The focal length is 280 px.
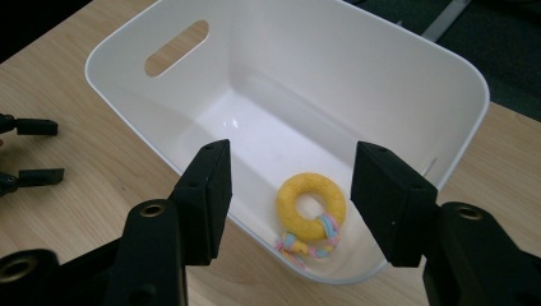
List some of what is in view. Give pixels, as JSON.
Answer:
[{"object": "white bin", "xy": [447, 153]}, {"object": "yellow ring toy", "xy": [311, 205]}]

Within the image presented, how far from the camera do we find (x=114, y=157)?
1.135 ft

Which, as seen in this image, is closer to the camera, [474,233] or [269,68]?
[474,233]

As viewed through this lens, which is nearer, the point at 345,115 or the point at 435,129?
the point at 435,129

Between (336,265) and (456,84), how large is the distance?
0.188 m

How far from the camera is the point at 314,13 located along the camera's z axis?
24.5 centimetres

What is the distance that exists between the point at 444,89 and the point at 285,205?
0.171 meters

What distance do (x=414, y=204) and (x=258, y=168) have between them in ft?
0.831

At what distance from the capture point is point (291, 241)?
275 mm

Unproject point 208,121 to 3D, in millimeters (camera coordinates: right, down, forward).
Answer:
(-78, -39, 352)

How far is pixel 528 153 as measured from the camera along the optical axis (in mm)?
303

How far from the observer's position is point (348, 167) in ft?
1.021

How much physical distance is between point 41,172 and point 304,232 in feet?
0.975

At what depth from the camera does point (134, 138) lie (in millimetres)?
355

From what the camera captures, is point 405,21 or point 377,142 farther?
point 405,21

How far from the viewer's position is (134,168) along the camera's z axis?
0.336m

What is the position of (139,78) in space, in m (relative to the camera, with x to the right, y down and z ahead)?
(-0.124, -0.071, 0.262)

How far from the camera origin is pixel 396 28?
0.204m
